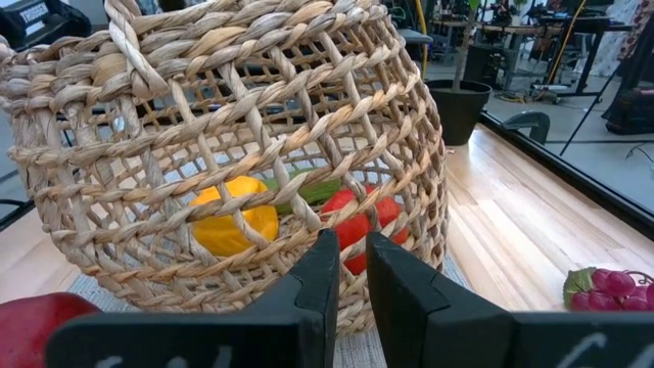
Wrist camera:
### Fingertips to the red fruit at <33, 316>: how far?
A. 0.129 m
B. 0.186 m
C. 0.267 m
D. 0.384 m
B.

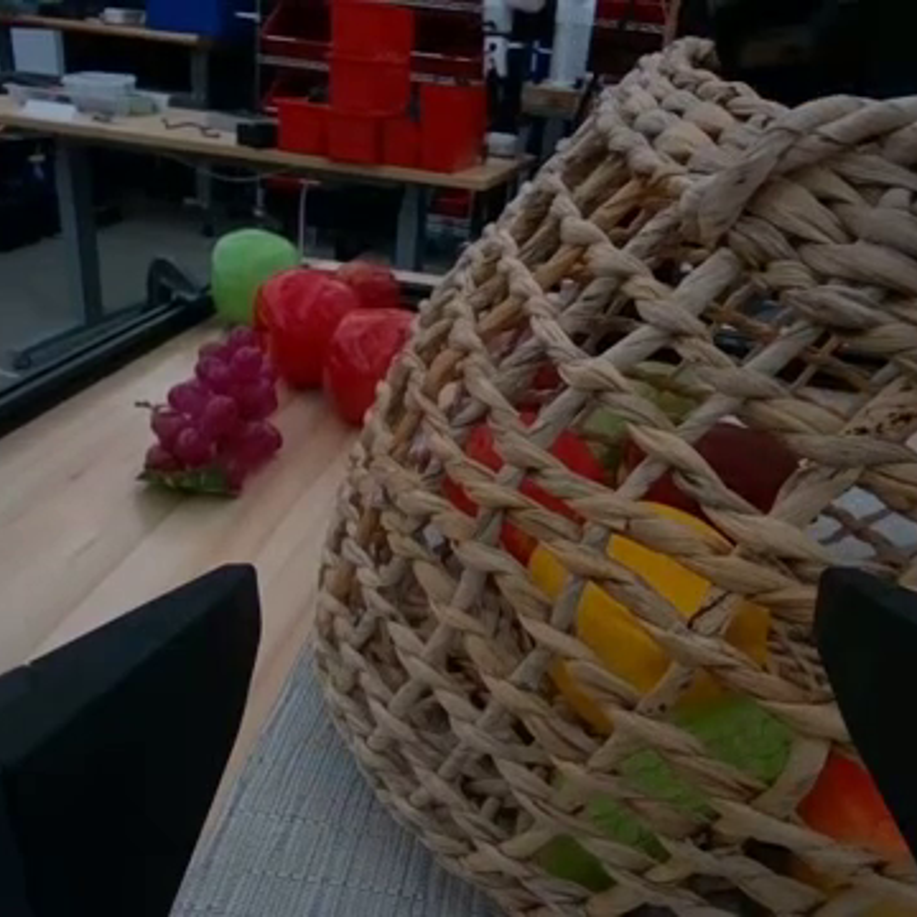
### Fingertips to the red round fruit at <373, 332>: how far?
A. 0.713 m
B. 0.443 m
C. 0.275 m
B.

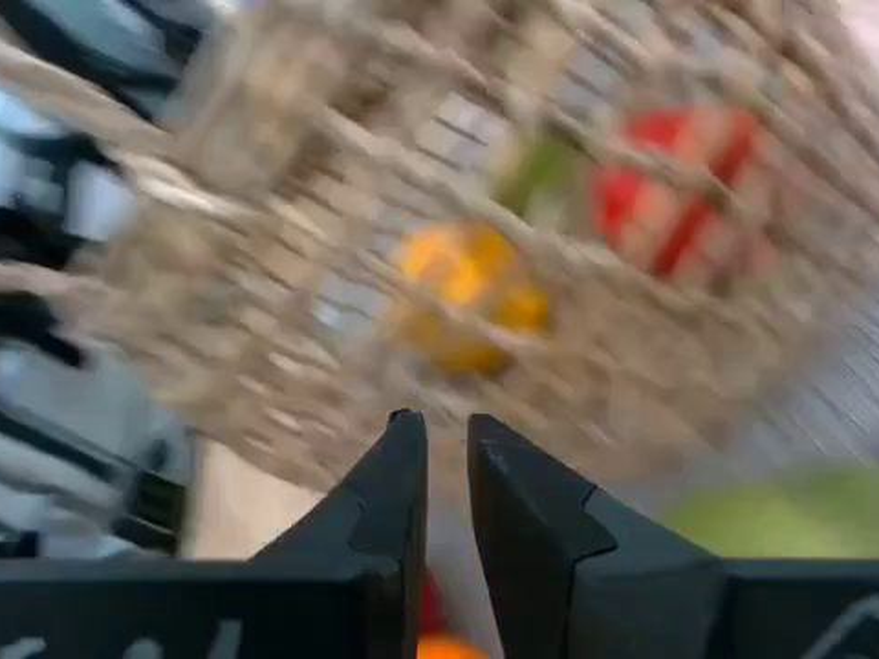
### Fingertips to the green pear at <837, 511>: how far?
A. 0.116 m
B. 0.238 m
A.

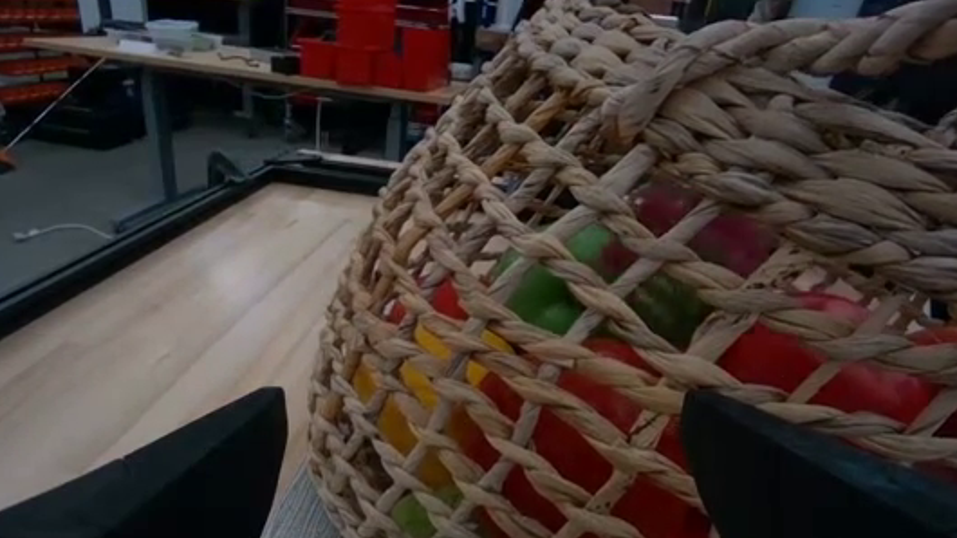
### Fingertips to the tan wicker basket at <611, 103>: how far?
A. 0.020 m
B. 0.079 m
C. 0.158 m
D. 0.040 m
B.

